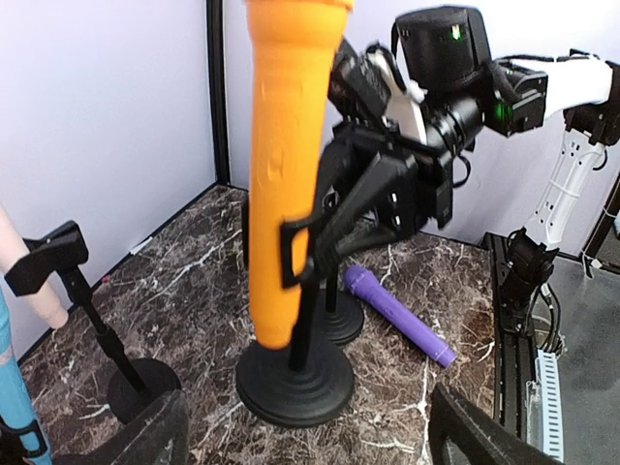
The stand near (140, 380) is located thirty-eight centimetres from the end effector's fingertips.
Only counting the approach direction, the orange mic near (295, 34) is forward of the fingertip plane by seven centimetres.
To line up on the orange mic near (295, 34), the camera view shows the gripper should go up.
